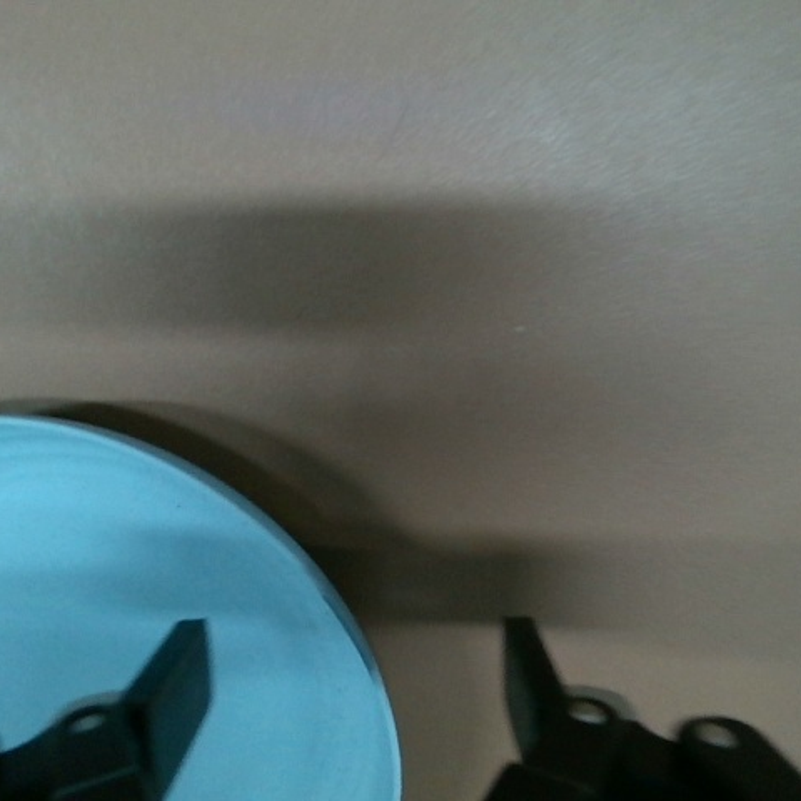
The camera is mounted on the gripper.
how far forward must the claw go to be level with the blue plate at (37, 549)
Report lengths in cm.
The blue plate: 3.0 centimetres.
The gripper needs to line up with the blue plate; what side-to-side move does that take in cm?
I'd say 9.7 centimetres left.
